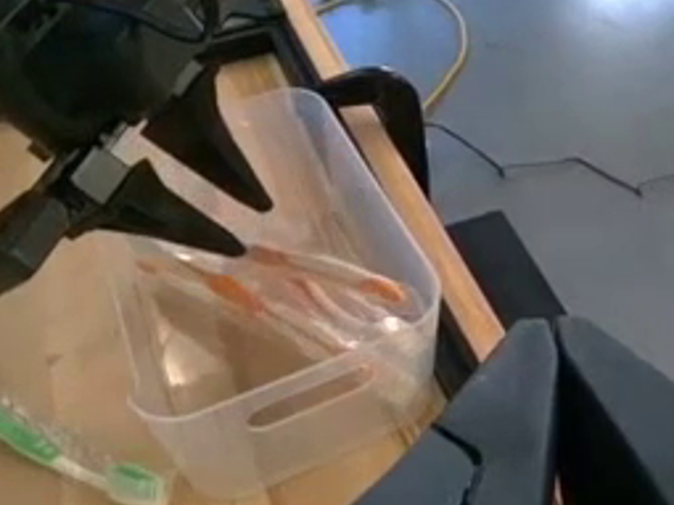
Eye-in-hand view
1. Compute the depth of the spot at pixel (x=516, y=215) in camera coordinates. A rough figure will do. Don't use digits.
sixty-nine inches
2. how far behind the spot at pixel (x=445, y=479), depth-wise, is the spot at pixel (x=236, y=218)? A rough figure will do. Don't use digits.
seventeen inches
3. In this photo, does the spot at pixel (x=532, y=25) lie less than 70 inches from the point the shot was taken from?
nope
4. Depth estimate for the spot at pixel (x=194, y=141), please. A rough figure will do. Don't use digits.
seventeen inches
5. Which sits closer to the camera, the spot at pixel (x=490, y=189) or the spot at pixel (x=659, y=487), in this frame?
the spot at pixel (x=659, y=487)
